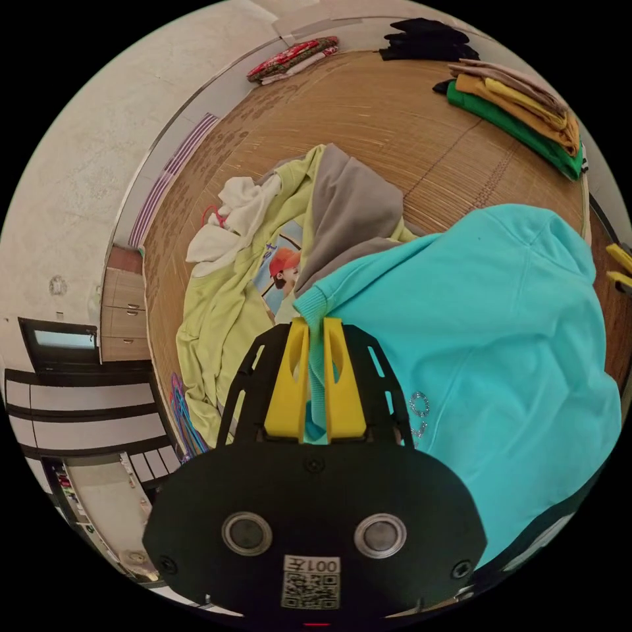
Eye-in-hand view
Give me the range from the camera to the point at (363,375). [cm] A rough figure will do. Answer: Approximately 8 centimeters.
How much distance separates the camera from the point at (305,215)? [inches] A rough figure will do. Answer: Approximately 11 inches.
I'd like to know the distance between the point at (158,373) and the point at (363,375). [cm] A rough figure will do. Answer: Approximately 99 centimeters.
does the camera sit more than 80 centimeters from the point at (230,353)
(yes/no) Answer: No.
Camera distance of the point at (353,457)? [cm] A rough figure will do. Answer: Approximately 5 centimeters.
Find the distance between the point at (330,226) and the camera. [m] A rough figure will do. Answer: Approximately 0.22 meters.
